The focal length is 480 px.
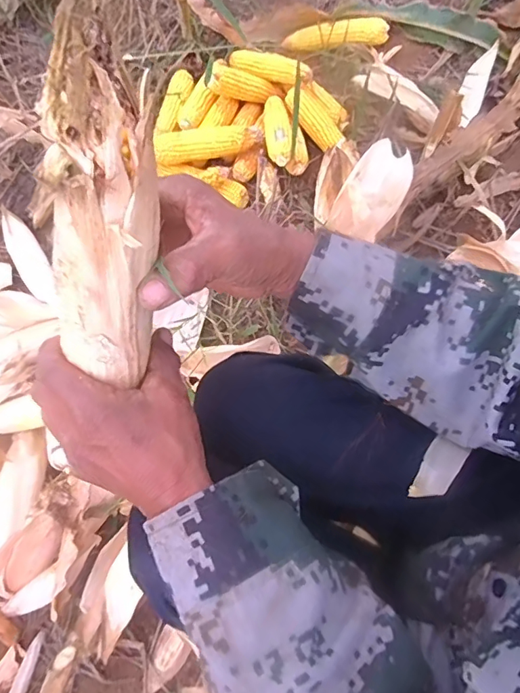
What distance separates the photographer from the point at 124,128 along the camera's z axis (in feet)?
0.73

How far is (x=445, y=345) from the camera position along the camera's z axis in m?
0.37

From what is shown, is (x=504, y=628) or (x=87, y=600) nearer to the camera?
(x=504, y=628)

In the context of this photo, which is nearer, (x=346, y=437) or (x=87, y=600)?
(x=346, y=437)

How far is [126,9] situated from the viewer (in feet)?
3.77

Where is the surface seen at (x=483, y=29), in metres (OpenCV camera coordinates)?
(0.492, -0.700, 1.067)

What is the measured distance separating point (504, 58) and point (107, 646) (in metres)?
1.38

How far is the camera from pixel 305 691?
0.28 meters

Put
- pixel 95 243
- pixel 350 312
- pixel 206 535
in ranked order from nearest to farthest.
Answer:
pixel 95 243, pixel 206 535, pixel 350 312

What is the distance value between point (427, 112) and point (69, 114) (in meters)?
0.93

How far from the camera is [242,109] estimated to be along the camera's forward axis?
3.485 ft

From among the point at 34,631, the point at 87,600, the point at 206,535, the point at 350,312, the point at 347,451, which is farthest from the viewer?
the point at 34,631

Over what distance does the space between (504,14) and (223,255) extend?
1254 mm

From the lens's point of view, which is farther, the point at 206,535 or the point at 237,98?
the point at 237,98

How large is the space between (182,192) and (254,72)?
88.1cm

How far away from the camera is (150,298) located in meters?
0.29

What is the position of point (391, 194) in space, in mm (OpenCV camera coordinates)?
(238, -276, 878)

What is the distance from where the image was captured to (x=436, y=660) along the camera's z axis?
36.9cm

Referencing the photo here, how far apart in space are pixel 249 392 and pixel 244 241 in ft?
0.62

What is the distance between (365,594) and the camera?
1.083ft

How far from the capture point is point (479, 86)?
1071 mm

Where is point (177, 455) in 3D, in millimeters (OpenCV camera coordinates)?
(-56, 75, 330)

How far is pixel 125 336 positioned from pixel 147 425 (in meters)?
0.06
